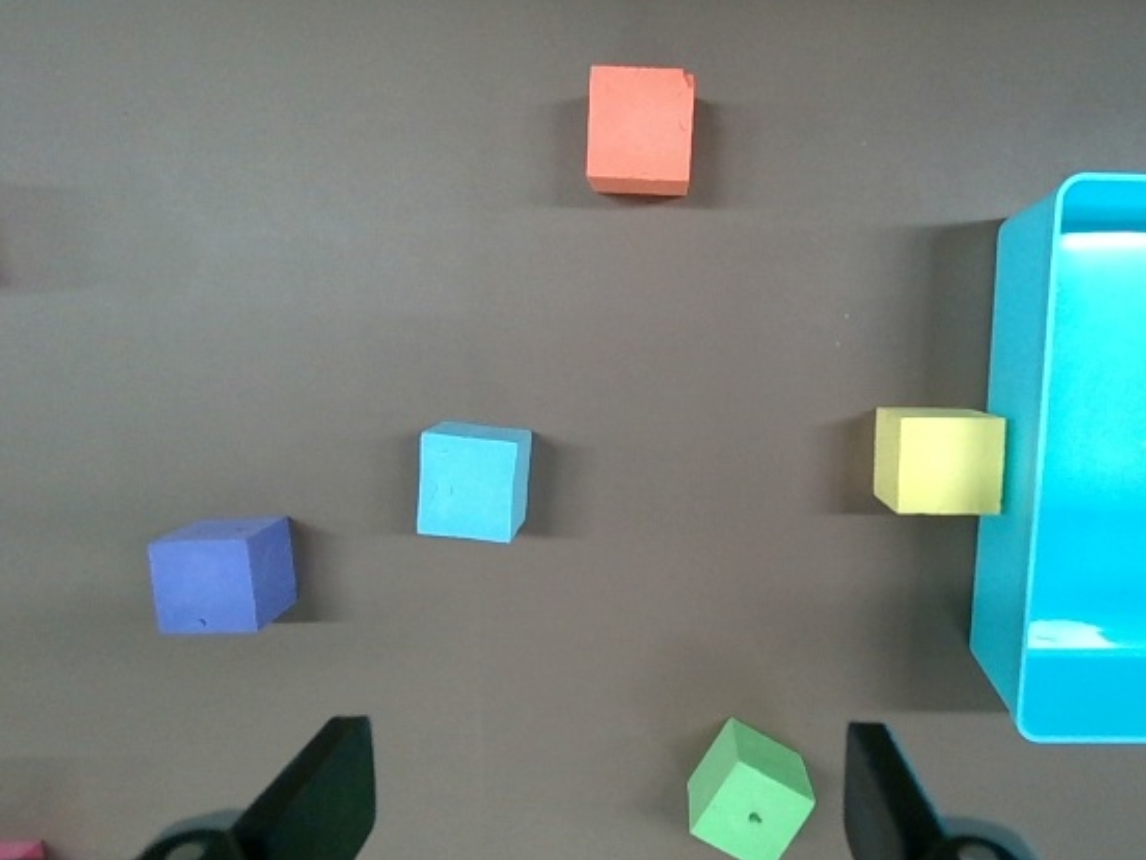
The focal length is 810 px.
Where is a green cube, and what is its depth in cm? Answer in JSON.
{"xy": [750, 788], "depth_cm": 51.5}
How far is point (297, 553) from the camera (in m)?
0.552
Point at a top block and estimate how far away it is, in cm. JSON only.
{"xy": [638, 127], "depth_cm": 45.3}
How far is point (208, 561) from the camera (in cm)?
49.1
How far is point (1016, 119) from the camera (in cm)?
51.1
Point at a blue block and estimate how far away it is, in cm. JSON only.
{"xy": [223, 574], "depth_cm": 49.2}
